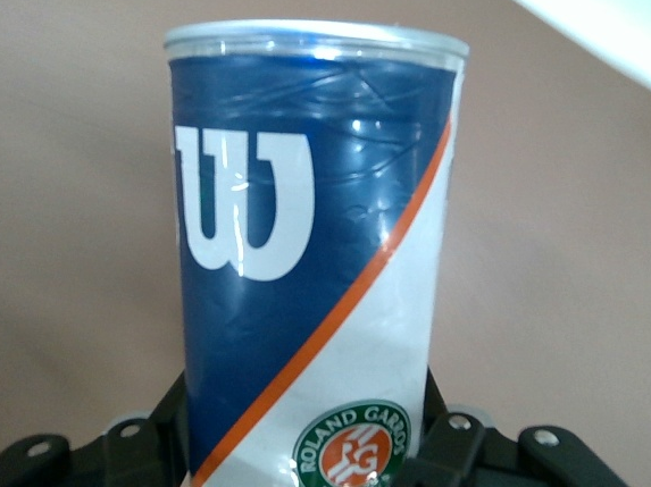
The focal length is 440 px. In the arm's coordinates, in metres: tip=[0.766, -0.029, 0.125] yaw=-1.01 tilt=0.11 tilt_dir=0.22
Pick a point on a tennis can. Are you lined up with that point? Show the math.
Tennis can: pixel (311, 249)
Where the gripper would land: (307, 376)
Gap right in the picture ≈ 0.003 m
Gap up in the picture ≈ 0.054 m
Picture right, in the arm's axes = (cos(yaw), sin(yaw)) = (cos(-1.01), sin(-1.01)) = (0.532, -0.847)
Picture up, in the arm's axes = (-sin(yaw), cos(yaw)) = (0.847, 0.532)
Move = gap right · picture right + gap up · picture up = 0.003 · (0.532, -0.847) + 0.054 · (0.847, 0.532) = (0.047, 0.026) m
New position = tip + move = (0.766, -0.029) + (0.047, 0.026) = (0.813, -0.003) m
Distance to move = √(0.047² + 0.026²) = 0.054 m
Lined up (within 0.02 m)? 0.054 ≥ 0.02, so no
